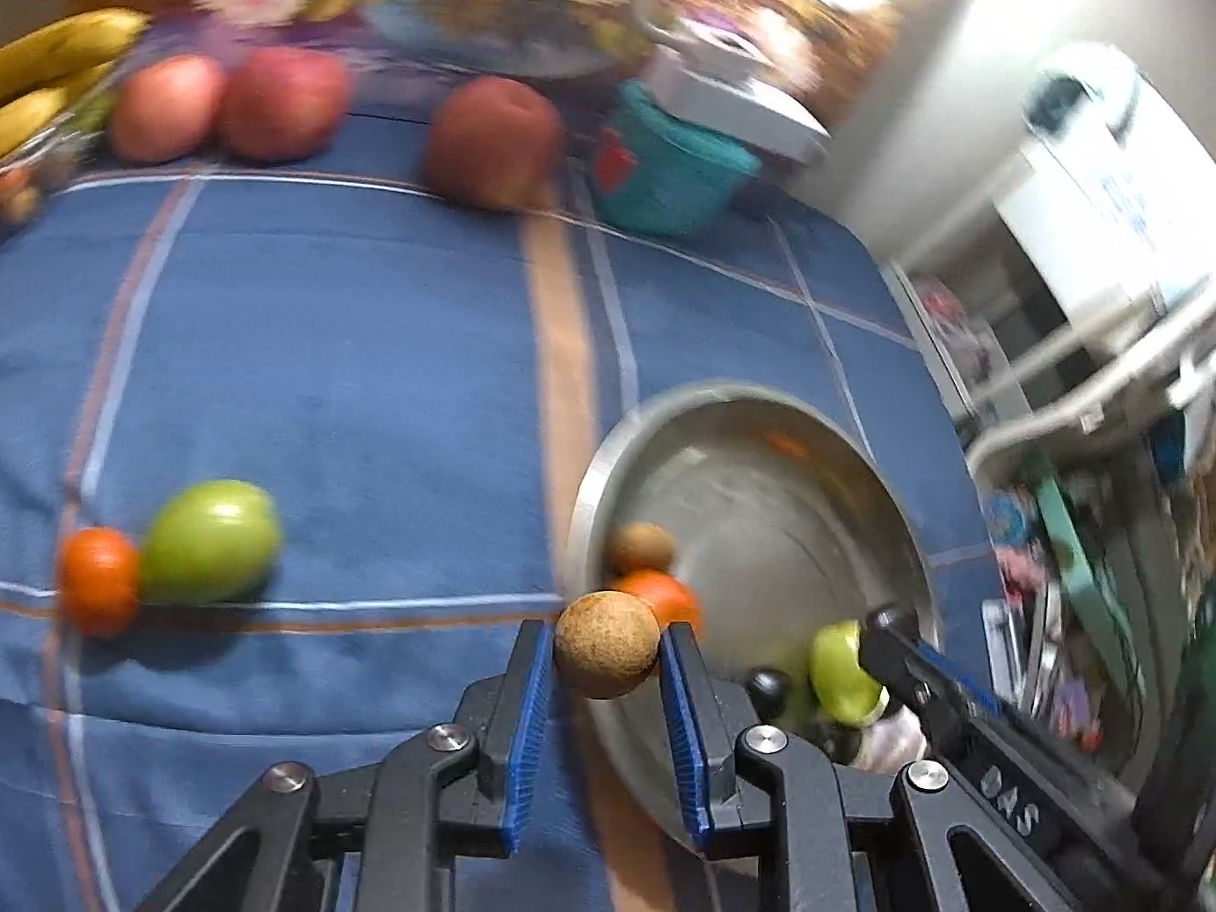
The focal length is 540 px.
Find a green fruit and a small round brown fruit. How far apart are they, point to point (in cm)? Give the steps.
Green fruit: pixel (211, 547), depth: about 12.9 cm
Small round brown fruit: pixel (607, 634), depth: about 12.1 cm
Gap across the image: about 11.7 cm
Depth gap = 12.9 - 12.1 = 0.8 cm
Straight-line distance = sqrt(gap across the image^2 + depth gap^2) = sqrt(11.7^2 + 0.8^2) = 11.7 cm
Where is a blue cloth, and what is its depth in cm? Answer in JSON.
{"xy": [328, 340], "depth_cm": 20.0}
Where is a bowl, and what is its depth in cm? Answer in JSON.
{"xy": [792, 535], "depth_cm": 28.1}
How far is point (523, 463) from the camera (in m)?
0.220
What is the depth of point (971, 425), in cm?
50.7
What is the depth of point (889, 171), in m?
0.456
